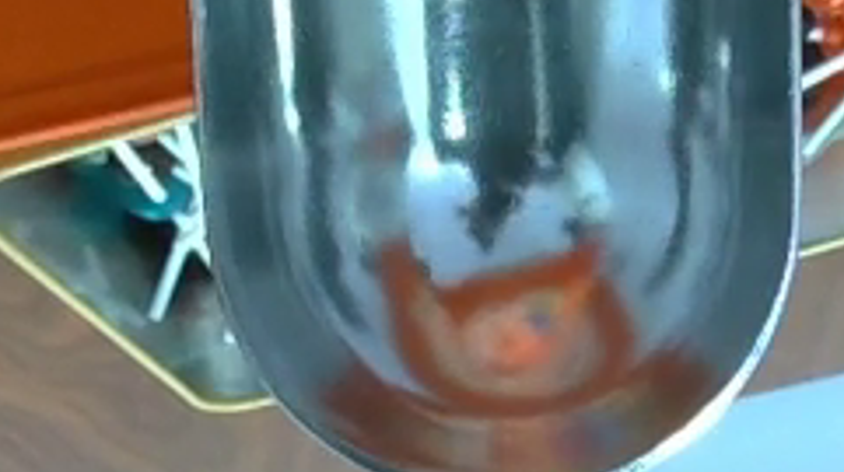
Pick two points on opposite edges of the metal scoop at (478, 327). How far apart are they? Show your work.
Real size ≈ 5.1 cm
Edge pixels: (240, 334), (772, 319)
Size in pixels = sqrt((772 - 240)^2 + (334 - 319)^2) = 532 px
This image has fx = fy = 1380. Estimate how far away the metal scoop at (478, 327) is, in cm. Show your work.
Distance from the camera = focal length * real size / size in pixels = 1380 * 5.1 / 532 = 13.2 cm
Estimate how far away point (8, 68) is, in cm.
17.0
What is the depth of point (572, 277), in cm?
13.4
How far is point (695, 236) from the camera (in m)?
0.131
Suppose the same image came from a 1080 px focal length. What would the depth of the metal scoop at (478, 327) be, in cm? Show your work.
Distance from the camera = focal length * real size / size in pixels = 1080 * 5.1 / 532 = 10.4 cm
